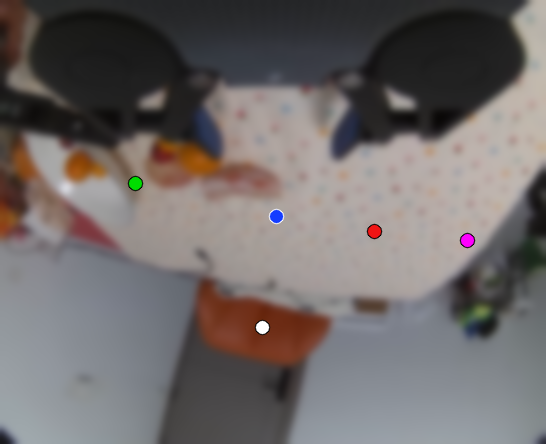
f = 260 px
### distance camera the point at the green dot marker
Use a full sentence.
The point at the green dot marker appears at a camera distance of 306 millimetres.

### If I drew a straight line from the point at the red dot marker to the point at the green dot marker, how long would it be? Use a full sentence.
The vector from the point at the red dot marker to the point at the green dot marker has a length of 312 millimetres.

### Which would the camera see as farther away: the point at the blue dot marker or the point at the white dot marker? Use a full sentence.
Comparing the point at the blue dot marker with the point at the white dot marker, the object at greater depth is the point at the white dot marker.

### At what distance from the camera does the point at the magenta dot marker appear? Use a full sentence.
The point at the magenta dot marker appears at a camera distance of 252 millimetres.

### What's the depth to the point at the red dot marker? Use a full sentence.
The camera is separated from the point at the red dot marker by 281 millimetres.

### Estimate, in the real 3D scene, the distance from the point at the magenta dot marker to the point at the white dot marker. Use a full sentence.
distance from the point at the magenta dot marker to the point at the white dot marker is roughly 778 millimetres

